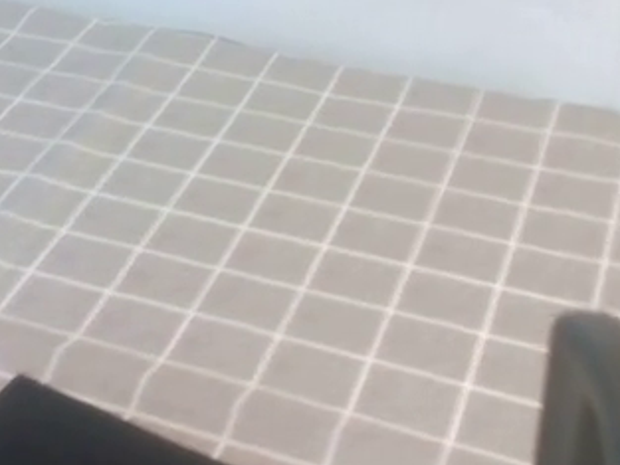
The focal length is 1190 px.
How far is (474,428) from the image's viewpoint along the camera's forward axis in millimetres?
568

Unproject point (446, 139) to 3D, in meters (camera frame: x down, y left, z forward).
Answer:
(-0.058, -0.085, 0.755)

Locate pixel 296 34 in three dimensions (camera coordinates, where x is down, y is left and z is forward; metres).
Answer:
(-0.138, 0.009, 0.829)

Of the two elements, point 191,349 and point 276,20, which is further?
point 276,20

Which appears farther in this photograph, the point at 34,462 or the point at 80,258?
the point at 80,258

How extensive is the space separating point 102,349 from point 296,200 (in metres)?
0.162

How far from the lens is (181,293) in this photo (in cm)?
63.2

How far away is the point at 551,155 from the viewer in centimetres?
74.7

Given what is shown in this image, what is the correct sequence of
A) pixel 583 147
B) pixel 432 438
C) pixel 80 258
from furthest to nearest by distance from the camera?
pixel 583 147 > pixel 80 258 > pixel 432 438

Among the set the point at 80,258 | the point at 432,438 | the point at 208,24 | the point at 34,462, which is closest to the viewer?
the point at 34,462

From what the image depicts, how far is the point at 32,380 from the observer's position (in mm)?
528

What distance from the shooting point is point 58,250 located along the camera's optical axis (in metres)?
0.657

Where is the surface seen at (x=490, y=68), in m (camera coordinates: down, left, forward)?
(-0.109, -0.118, 0.800)

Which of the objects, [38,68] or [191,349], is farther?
[38,68]

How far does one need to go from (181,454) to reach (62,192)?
0.250m

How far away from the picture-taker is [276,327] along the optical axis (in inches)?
24.17

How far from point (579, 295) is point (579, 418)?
0.549 metres

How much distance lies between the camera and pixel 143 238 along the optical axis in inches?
26.28

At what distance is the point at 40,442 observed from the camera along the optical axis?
49.9 cm

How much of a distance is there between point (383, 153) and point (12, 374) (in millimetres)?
277

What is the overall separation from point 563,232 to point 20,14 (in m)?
0.434

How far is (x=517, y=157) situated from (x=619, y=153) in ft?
0.197

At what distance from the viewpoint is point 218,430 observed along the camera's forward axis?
558 mm
